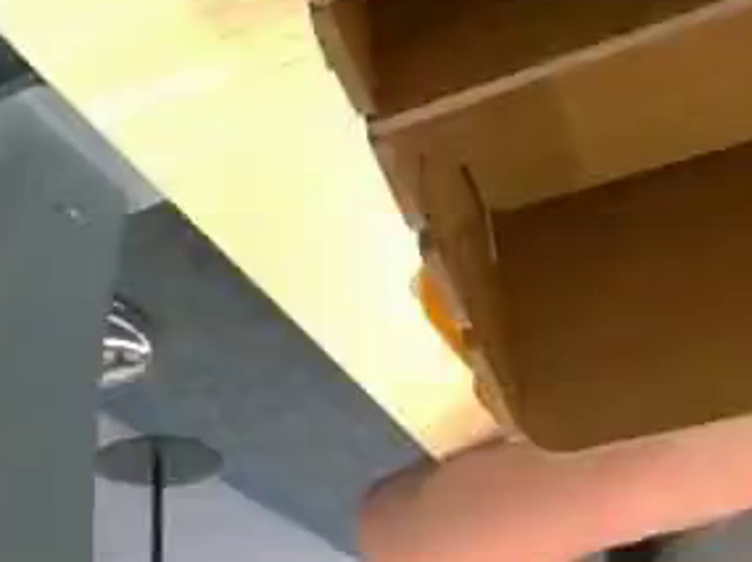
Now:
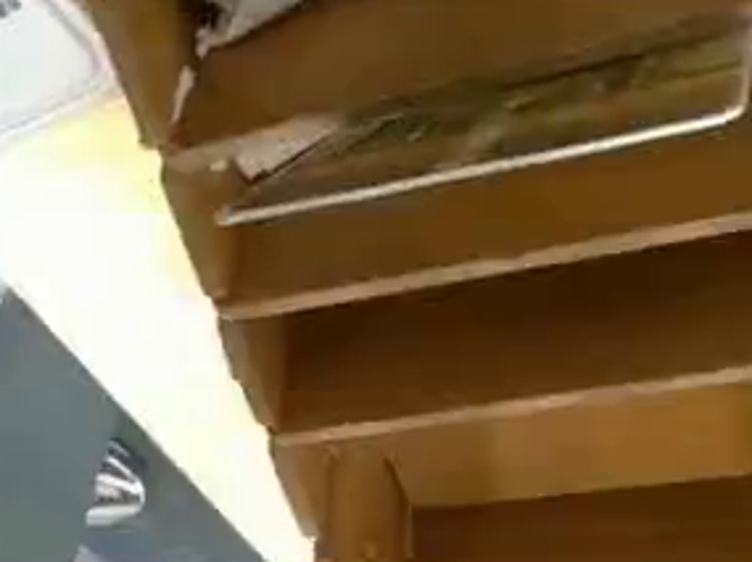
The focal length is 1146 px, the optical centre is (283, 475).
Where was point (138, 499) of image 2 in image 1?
[145, 359]
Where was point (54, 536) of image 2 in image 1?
[72, 400]
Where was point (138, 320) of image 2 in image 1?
[174, 94]
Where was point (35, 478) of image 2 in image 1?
[45, 340]
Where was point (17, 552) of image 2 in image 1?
[42, 417]
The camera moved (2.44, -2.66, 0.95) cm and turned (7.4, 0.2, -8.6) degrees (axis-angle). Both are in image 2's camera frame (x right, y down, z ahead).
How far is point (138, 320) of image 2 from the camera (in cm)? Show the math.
Same point in image 1: (174, 94)
Lens distortion: small
With the camera's turn undone = (174, 94) rotated by (-7.4, -0.2, 8.6) degrees = (219, 240)
Parallax in x = 219 - 138 = 81 px
Pixels from centre = 219 - 283 = -64 px
Depth = (focal length * move right - pixels from centre * move ahead) / parallax = (1146 * 2.44 - (-64) * 0.95) / 81 = (2796.24 - (-60.8)) / 81 = 2857.04 / 81 = 35.3 cm
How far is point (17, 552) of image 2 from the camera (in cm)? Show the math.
Same point in image 1: (42, 417)
Lens distortion: small
With the camera's turn undone = (42, 417) rotated by (-7.4, -0.2, 8.6) degrees = (38, 529)
Parallax in y = 529 - 552 = -23 px
Pixels from centre = 529 - 475 = 54 px
Depth = (focal length * move down - pixels from centre * move ahead) / parallax = (1146 * (-2.66) - 54 * 0.95) / (-23) = (-3048.36 - 51.3) / (-23) = -3099.66 / (-23) = 134.8 cm
